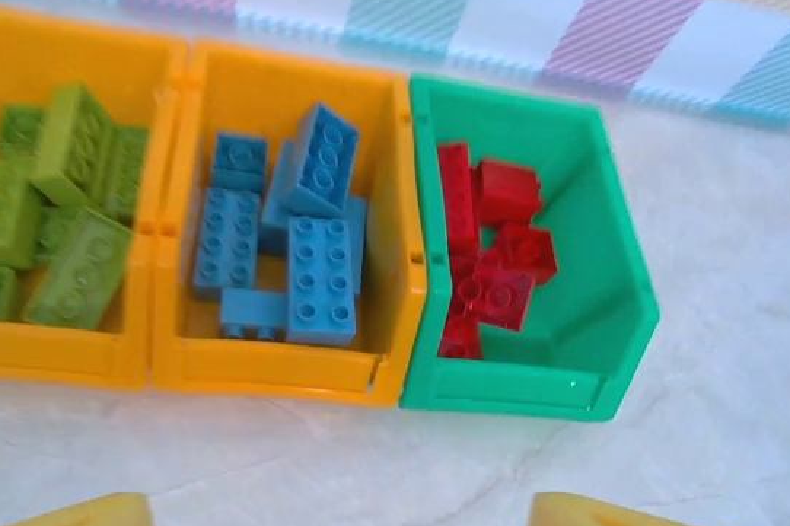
I'd like to know the width of the light blue lego at [238, 168].
The light blue lego at [238, 168]: about 1.2 in.
What depth does the camera see the lime brick at [83, 277] at?
Close to 11.2 in.
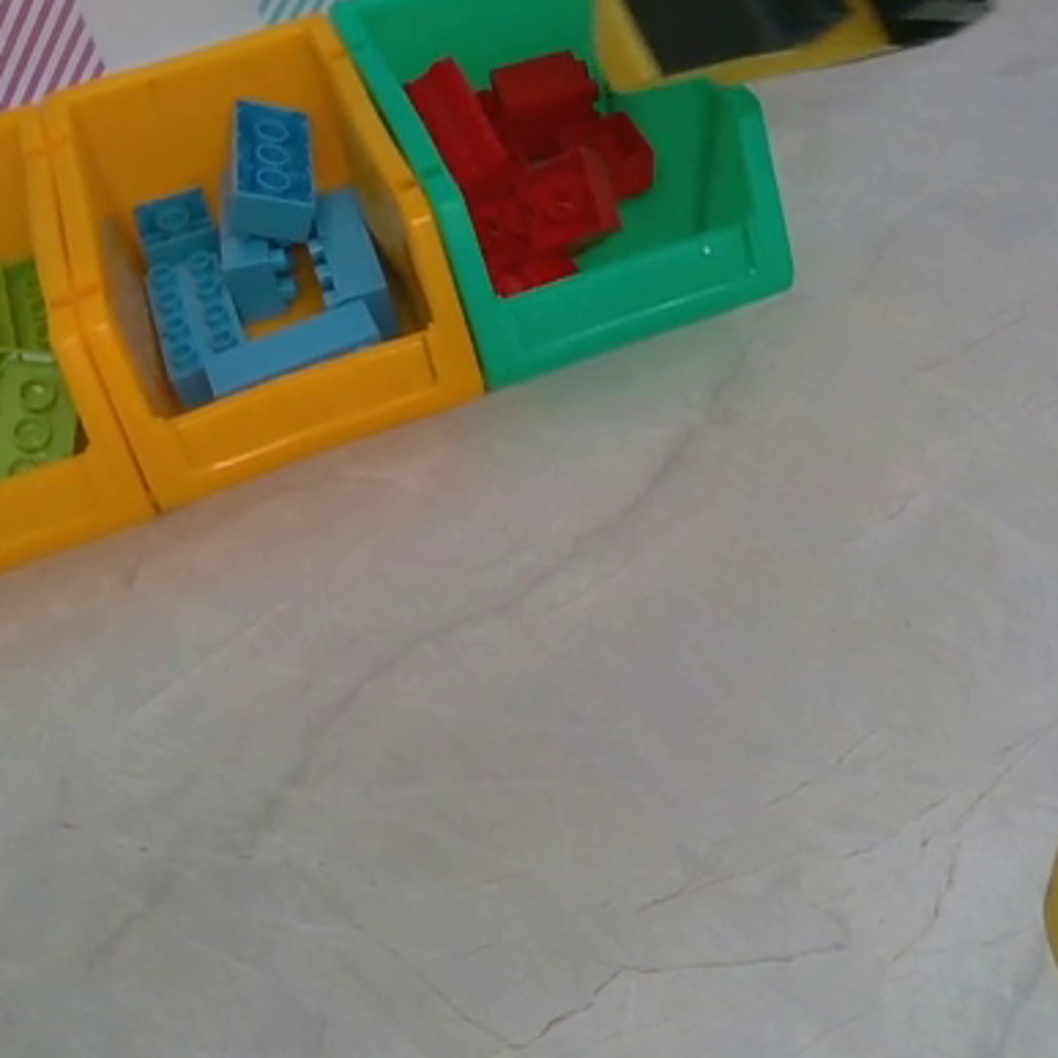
What depth does the camera see the light blue lego at [266, 187] at?
Close to 16.3 in.
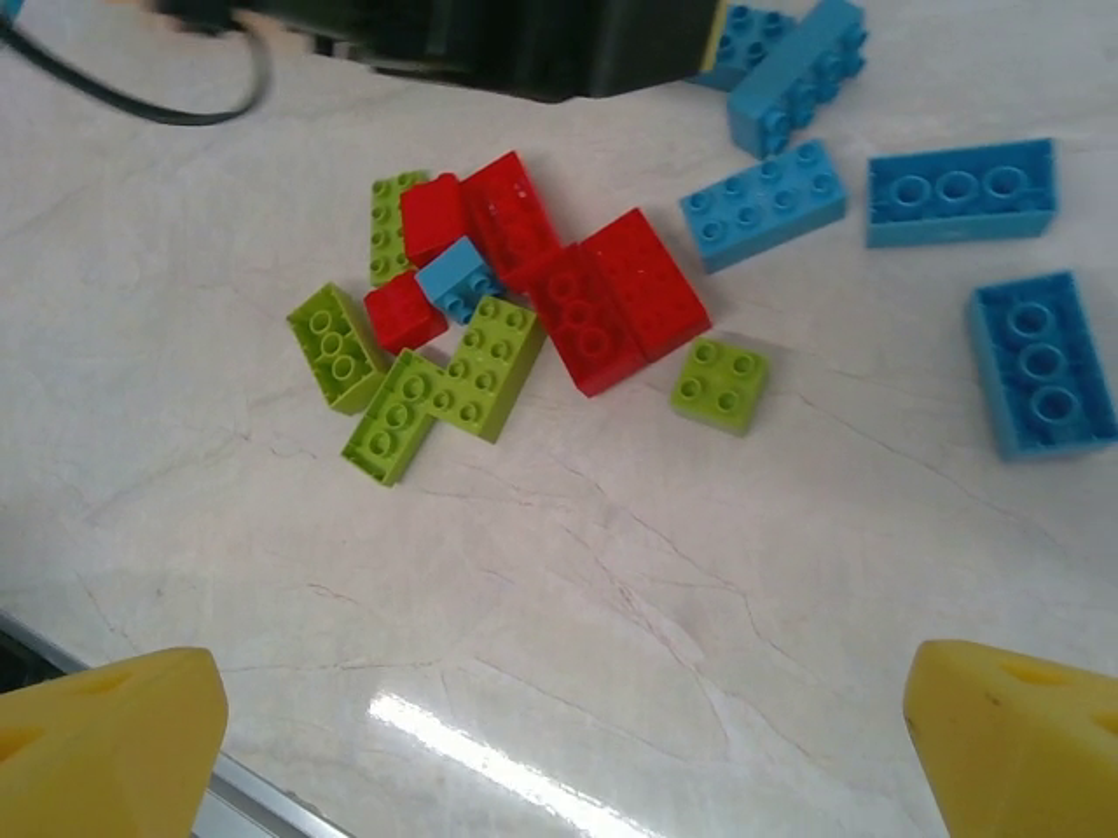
What depth does the camera see the small lime brick at [720, 384] at?
Close to 11.0 in.
